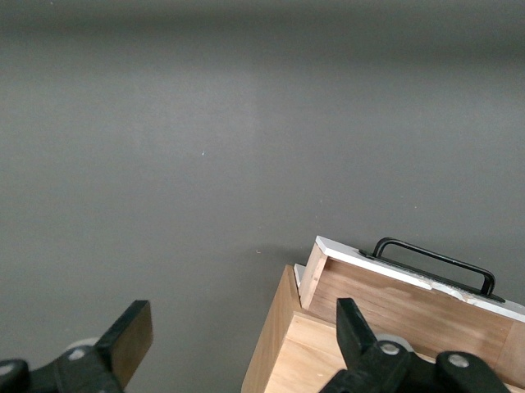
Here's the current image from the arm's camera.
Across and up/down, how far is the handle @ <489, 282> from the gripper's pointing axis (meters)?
Right: 0.312 m / down: 0.072 m
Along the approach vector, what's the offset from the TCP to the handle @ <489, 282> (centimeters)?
About 25.5 cm
